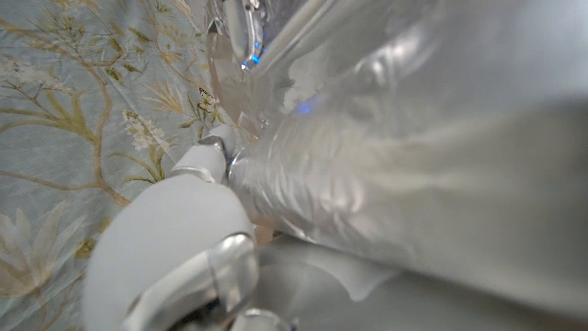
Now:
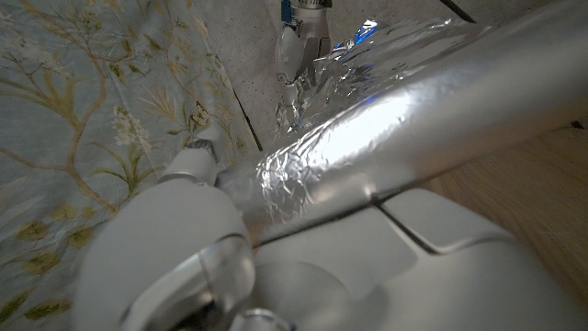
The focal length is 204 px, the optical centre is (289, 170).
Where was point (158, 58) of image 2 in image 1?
[150, 51]
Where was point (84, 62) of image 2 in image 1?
[81, 73]
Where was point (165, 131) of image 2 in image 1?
[178, 125]
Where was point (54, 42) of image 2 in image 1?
[45, 59]
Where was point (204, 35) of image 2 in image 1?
[188, 14]
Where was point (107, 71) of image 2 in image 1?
[105, 77]
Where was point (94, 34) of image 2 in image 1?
[80, 40]
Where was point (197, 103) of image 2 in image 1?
[201, 90]
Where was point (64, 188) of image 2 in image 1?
[102, 204]
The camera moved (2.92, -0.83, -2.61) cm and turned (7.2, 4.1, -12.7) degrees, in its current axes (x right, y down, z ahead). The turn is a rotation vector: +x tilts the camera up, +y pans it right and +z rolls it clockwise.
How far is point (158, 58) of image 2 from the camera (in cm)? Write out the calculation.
Match in image 1: (150, 51)
Lens distortion: small, but non-square pixels can throw off triangulation
Estimated depth ~ 58.0 cm
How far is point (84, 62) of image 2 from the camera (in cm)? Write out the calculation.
Match in image 1: (81, 73)
Lens distortion: small, but non-square pixels can throw off triangulation
Estimated depth ~ 40.7 cm
